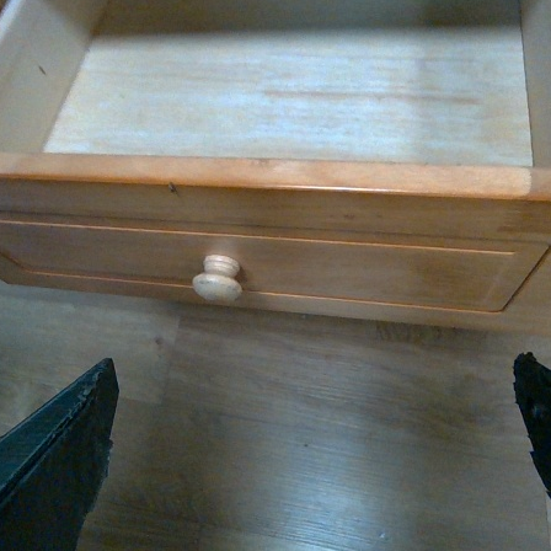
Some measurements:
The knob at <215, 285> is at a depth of 0.236m.
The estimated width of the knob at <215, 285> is 0.020m.
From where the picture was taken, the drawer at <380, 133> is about 0.312m away.
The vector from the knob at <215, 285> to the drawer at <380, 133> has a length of 0.155m.
